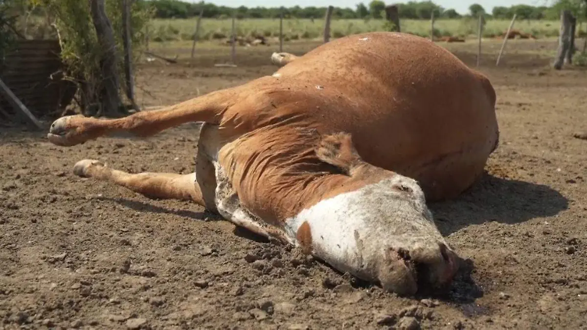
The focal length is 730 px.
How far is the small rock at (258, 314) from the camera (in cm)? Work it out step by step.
Edge pixels: (250, 313), (267, 313)
Real size ~ 7.2 cm
Size in pixels = 267 - 250 = 17 px
Distance = focal length * real size / size in pixels = 730 * 7.2 / 17 = 309.2 cm
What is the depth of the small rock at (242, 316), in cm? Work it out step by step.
Edge pixels: (232, 317), (251, 316)
Real size ~ 7.5 cm
Size in pixels = sqrt((251 - 232)**2 + (317 - 316)**2) = 19 px
Distance = focal length * real size / size in pixels = 730 * 7.5 / 19 = 288.2 cm
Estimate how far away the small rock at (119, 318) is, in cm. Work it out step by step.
Edge pixels: (108, 317), (128, 318)
Real size ~ 7.8 cm
Size in pixels = sqrt((128 - 108)**2 + (318 - 317)**2) = 20 px
Distance = focal length * real size / size in pixels = 730 * 7.8 / 20 = 284.7 cm
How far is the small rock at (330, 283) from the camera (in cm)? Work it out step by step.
Edge pixels: (322, 279), (339, 284)
Real size ~ 7.6 cm
Size in pixels = sqrt((339 - 322)**2 + (284 - 279)**2) = 18 px
Distance = focal length * real size / size in pixels = 730 * 7.6 / 18 = 308.2 cm
